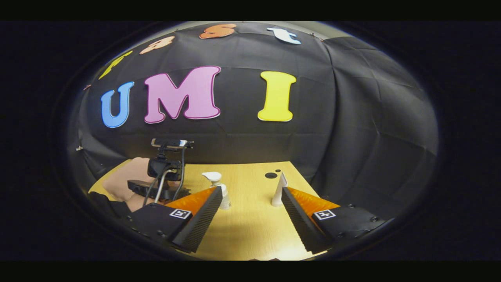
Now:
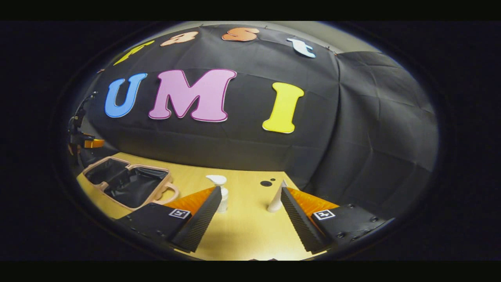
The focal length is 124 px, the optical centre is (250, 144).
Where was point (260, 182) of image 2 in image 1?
[265, 174]
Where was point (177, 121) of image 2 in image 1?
[172, 122]
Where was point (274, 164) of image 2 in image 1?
[278, 154]
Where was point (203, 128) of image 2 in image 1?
[199, 126]
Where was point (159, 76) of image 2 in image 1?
[146, 82]
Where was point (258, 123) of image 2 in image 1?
[253, 115]
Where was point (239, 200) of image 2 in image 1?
[243, 195]
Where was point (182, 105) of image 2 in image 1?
[174, 107]
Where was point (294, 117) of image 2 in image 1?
[290, 104]
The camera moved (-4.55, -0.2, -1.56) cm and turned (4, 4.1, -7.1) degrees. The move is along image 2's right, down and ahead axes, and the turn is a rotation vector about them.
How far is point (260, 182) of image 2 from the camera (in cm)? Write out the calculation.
Match in image 1: (265, 174)
Lens distortion: too large to triangulate
Depth by eye ≈ 57.2 cm
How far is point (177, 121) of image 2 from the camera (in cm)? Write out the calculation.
Match in image 1: (172, 122)
Lens distortion: too large to triangulate
Depth by eye ≈ 47.3 cm
